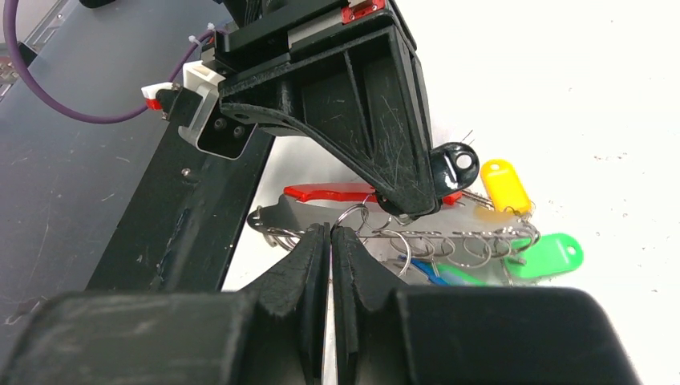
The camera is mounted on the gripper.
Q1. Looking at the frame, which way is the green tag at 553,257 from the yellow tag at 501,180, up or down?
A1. down

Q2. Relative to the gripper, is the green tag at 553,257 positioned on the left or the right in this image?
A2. right

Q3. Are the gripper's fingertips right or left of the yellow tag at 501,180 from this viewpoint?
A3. left

